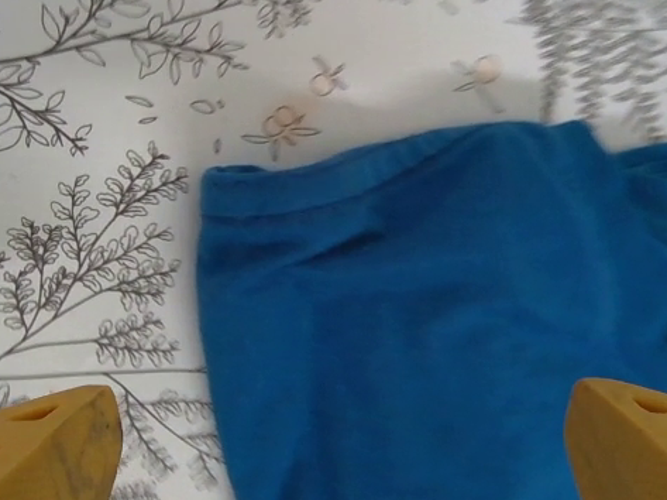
The Euclidean distance from the gripper fingertips to the blue cloth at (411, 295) is 2.0 in.
